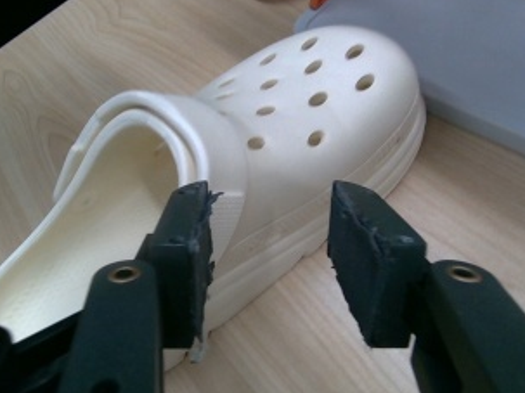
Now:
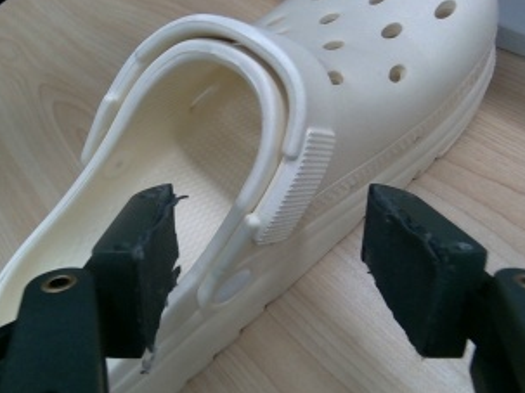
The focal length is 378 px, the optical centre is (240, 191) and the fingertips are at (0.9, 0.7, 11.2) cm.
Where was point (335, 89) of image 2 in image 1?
[250, 155]
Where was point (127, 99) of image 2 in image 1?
[89, 150]
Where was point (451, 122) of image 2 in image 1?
[383, 174]
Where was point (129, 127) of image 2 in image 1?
[91, 172]
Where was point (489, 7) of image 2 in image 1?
[405, 81]
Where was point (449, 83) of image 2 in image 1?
[364, 148]
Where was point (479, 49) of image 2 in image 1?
[395, 118]
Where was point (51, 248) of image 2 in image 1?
[26, 270]
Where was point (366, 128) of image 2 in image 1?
[283, 186]
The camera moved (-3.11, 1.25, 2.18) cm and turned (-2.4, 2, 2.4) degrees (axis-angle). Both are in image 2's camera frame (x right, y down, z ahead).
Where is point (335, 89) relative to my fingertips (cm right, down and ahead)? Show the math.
Same point in image 1: (250, 155)
Lens distortion: small
With the camera's turn undone = (250, 155) rotated by (2.4, -2, -2.4) degrees = (235, 139)
Shift in x = 235 − 335 = -100 px
Pixels from centre = 235 − 240 = -5 px
Depth = (focal length × move right − pixels from centre × move ahead) ÷ shift = (378 × (-3.11) − (-5) × 2.18) ÷ (-100) = (-1175.58 − (-10.9)) ÷ (-100) = -1164.68 ÷ (-100) = 11.6 cm
Right of the camera = (x − centre x) × depth ÷ focal length = (335 − 240) × 11.6 ÷ 378 = 2.9 cm
Down from the camera = (y − centre y) × depth ÷ focal length = (89 − 191) × 11.6 ÷ 378 = -3.1 cm
From the fingertips = (right, down, depth) − fingertips = (2.9, -3.1, 11.6) − (0.9, 0.7, 11.2) = (2.0, -3.8, 0.4) cm
Between the fingers? no
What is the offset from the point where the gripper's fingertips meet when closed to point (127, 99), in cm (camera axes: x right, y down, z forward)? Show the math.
Same point in image 1: (89, 150)
Lens distortion: small
With the camera's turn undone = (89, 150) rotated by (2.4, -2, -2.4) degrees = (71, 140)
Shift in x = 71 − 127 = -56 px
Pixels from centre = 71 − 240 = -169 px
Depth = (focal length × move right − pixels from centre × move ahead) ÷ shift = (378 × (-3.11) − (-169) × 2.18) ÷ (-56) = (-1175.58 − (-368.42)) ÷ (-56) = -807.16 ÷ (-56) = 14.4 cm
Right of the camera = (x − centre x) × depth ÷ focal length = (127 − 240) × 14.4 ÷ 378 = -4.3 cm
Down from the camera = (y − centre y) × depth ÷ focal length = (99 − 191) × 14.4 ÷ 378 = -3.5 cm
From the fingertips = (right, down, depth) − fingertips = (-4.3, -3.5, 14.4) − (0.9, 0.7, 11.2) = (-5.2, -4.2, 3.2) cm
Between the fingers? no
